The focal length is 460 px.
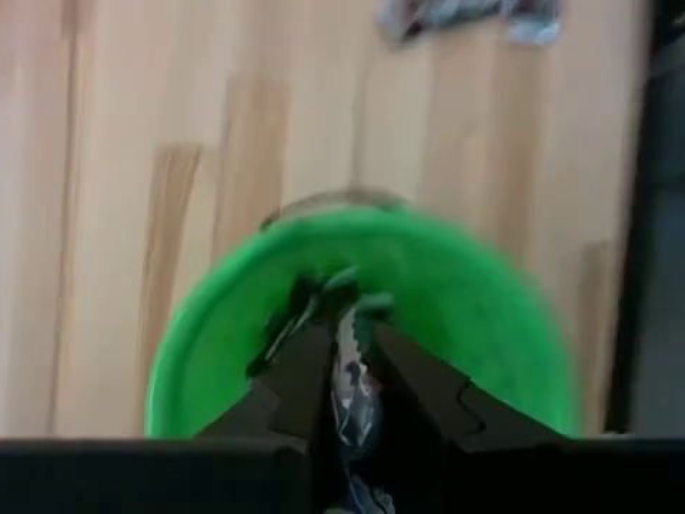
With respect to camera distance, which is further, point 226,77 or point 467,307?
point 226,77

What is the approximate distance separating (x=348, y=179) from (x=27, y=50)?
0.23m

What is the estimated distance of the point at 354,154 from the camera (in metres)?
0.31

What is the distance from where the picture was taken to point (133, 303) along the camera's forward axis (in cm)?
29.8

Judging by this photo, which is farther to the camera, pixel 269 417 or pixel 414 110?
pixel 414 110

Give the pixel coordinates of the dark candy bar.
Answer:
(347, 374)

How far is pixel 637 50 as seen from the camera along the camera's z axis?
1.065 feet

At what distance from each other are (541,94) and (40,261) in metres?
0.35

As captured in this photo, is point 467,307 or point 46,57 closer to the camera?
point 467,307

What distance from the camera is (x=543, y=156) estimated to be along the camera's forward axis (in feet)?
1.05

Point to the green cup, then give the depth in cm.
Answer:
(206,329), 18.1 cm

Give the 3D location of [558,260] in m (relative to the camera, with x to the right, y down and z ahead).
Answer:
(0.146, 0.002, 0.324)

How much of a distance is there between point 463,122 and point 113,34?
0.24 m

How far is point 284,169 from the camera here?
1.000 feet

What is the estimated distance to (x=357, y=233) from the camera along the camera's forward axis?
178mm

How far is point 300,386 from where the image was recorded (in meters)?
0.07

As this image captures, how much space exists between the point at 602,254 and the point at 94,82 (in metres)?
0.36

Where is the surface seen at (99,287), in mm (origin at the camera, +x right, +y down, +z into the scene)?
(-162, 20, 295)

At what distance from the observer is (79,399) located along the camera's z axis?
29.6 centimetres
